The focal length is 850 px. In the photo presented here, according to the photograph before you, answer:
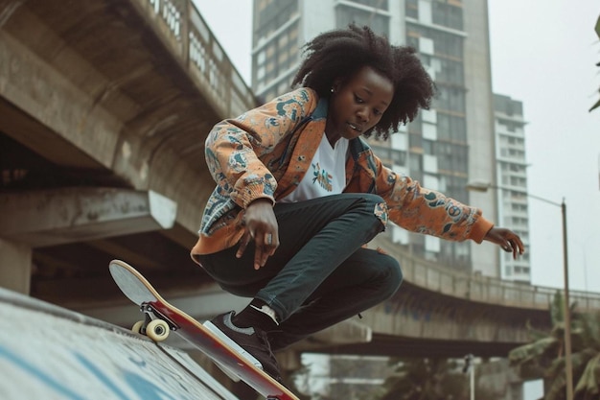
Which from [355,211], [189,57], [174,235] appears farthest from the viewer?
[174,235]

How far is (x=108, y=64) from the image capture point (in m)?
11.5

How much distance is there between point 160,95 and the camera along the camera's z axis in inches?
513

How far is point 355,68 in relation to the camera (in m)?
3.19

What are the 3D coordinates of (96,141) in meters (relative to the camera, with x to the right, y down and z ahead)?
(-2.94, -0.84, 12.29)

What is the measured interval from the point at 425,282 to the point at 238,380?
111 ft

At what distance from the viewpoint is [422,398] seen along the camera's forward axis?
207ft

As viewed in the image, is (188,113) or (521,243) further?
(188,113)

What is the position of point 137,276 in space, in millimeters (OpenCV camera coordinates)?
(-442, 208, 2312)

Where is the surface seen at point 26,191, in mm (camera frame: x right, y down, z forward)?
(-4627, -146, 14383)

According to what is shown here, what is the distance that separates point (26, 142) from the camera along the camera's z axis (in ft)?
38.6

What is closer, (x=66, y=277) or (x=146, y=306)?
(x=146, y=306)

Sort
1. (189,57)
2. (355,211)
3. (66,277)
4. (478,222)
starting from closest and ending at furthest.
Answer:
1. (355,211)
2. (478,222)
3. (189,57)
4. (66,277)

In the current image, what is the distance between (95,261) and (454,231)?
19061 mm

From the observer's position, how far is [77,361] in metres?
1.30

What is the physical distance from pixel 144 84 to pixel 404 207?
9.45 meters

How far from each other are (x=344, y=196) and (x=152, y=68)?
31.6ft

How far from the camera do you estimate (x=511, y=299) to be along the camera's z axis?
146 ft

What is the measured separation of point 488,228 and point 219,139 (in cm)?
137

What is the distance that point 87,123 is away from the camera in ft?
39.1

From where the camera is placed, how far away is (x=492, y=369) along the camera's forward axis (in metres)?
63.0

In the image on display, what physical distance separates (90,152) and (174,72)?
1681 millimetres

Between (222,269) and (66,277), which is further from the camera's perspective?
(66,277)
